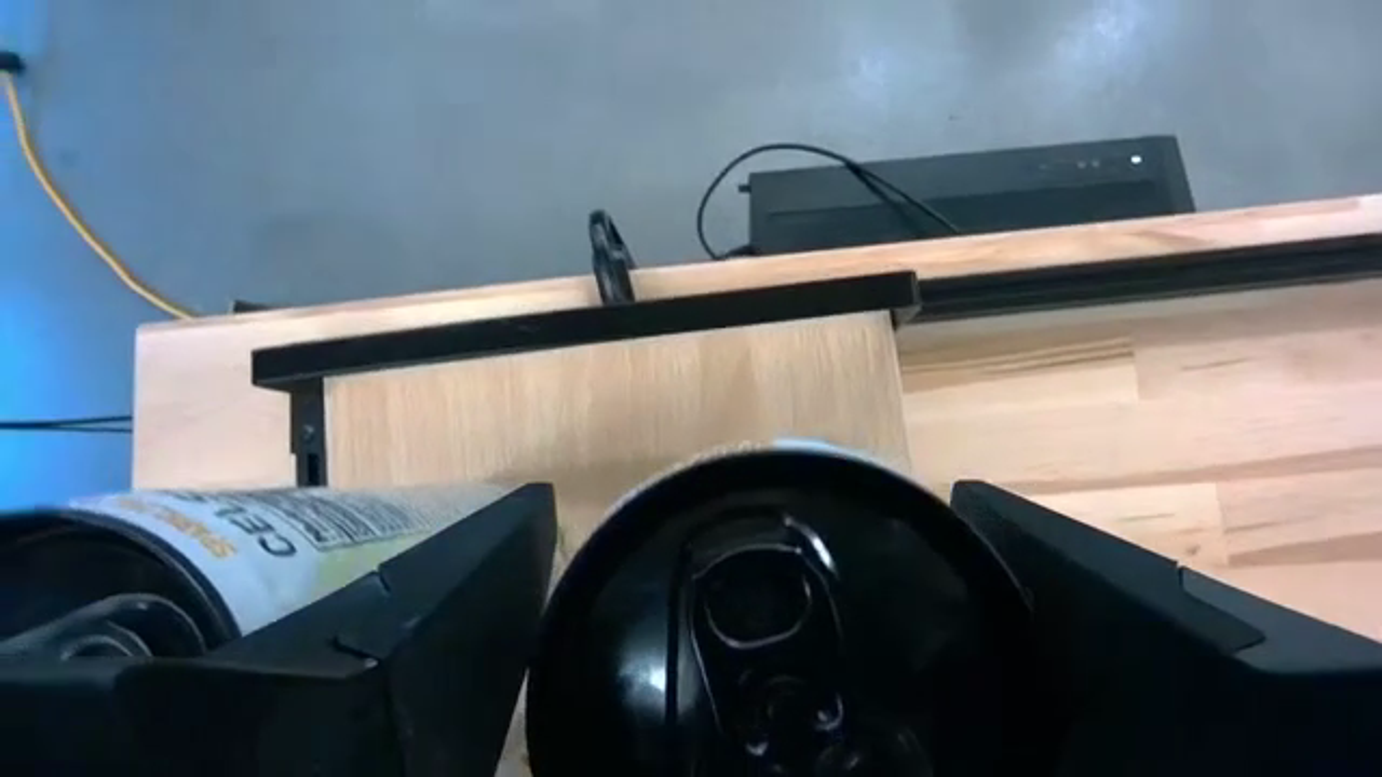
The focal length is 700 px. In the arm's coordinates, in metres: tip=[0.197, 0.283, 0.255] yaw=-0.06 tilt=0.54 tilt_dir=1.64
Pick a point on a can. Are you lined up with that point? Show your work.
Can: at (145, 573)
Where the gripper would land: (760, 516)
Offset right in the picture ≈ -0.072 m
Offset up in the picture ≈ -0.007 m
Picture right, in the arm's axes = (cos(yaw), sin(yaw)) = (cos(-0.06), sin(-0.06)) = (0.998, -0.060)
Picture up, in the arm's axes = (-sin(yaw), cos(yaw)) = (0.060, 0.998)
Move = offset right · picture right + offset up · picture up = -0.072 · (0.998, -0.060) + (-0.007) · (0.060, 0.998) = (-0.072, -0.003) m
New position = tip + move = (0.197, 0.283) + (-0.072, -0.003) = (0.125, 0.280) m
Distance to move = √((-0.072)² + (-0.003)²) = 0.072 m
Lined up (within 0.02 m)? 0.072 ≥ 0.02, so no
